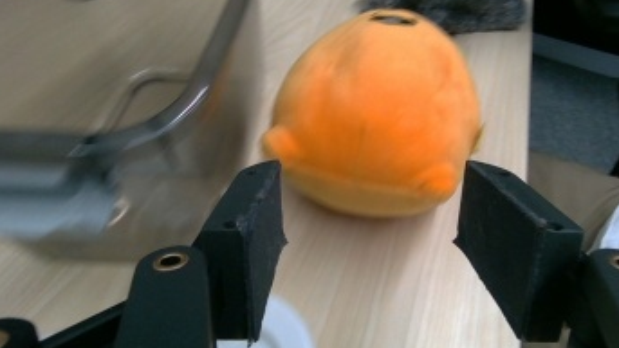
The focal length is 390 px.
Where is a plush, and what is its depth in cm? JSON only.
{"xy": [374, 114], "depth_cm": 19.9}
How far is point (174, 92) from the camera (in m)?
0.350
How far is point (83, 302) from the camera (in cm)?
22.6
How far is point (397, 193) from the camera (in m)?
0.207
